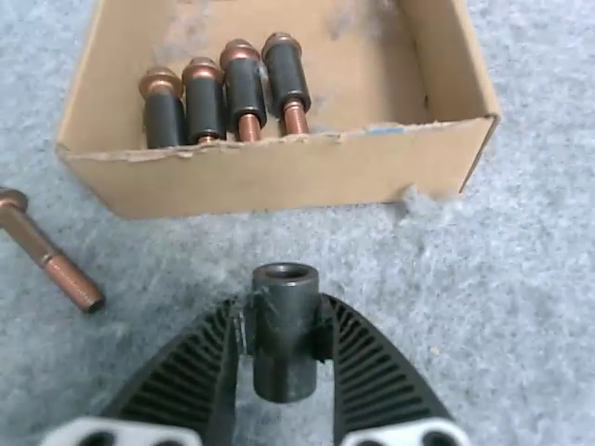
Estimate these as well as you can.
> will need to grip the black sleeve at pixel (284, 344), how wide is it
No need to be exact.
16 mm
> Given the copper bolt at pixel (46, 252) and the black sleeve at pixel (284, 344), return the one farther from the camera.
The copper bolt
> How long does the black sleeve at pixel (284, 344) measure from end to end? No need to be exact.
37 mm
> Looking at this photo, what's the depth of the cardboard box at pixel (279, 177)? No need to be exact.
156 mm
